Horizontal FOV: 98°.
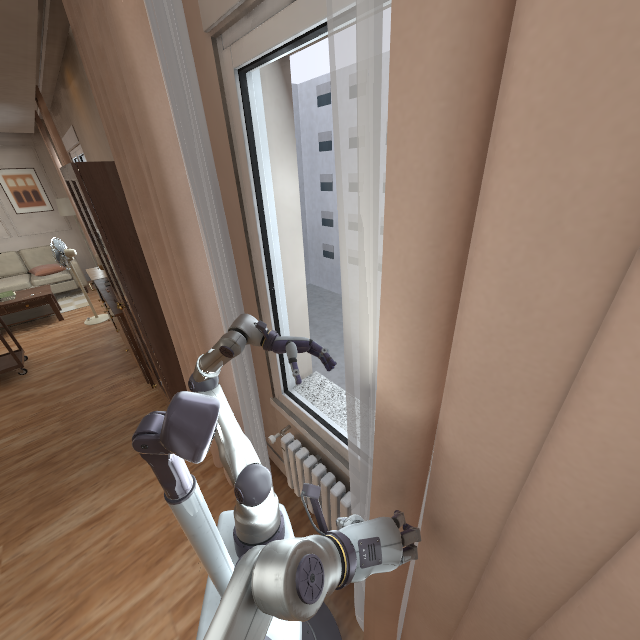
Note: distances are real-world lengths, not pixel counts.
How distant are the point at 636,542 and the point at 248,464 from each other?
83.2 cm

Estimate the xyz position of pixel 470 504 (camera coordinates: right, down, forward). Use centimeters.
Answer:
(23.5, 28.9, 43.1)

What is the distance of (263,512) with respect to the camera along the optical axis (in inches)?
32.61

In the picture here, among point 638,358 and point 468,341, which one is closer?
point 638,358

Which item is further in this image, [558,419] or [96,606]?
[96,606]

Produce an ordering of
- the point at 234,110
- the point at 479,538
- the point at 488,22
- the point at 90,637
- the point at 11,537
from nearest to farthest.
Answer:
the point at 488,22
the point at 479,538
the point at 234,110
the point at 90,637
the point at 11,537

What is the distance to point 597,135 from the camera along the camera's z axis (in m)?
0.207

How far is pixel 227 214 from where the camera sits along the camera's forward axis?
45.81 inches

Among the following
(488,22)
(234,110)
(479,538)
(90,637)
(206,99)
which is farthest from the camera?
(90,637)

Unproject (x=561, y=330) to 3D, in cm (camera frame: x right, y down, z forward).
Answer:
(23.4, 1.0, 26.7)

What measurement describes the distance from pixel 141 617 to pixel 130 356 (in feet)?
8.315

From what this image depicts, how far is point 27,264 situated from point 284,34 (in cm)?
645.8

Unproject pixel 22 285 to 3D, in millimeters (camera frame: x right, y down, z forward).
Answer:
(-4731, -549, 4379)

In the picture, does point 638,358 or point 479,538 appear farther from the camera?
point 479,538

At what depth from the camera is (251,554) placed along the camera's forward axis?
14.90 inches

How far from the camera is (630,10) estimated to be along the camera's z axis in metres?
0.178

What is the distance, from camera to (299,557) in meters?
0.336

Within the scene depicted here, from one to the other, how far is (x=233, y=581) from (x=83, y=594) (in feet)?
5.990

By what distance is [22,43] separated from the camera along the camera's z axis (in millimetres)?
1571

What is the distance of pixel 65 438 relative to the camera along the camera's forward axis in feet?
7.318

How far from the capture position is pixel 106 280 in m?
3.008

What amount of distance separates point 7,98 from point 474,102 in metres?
4.287

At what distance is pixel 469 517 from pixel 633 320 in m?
0.384
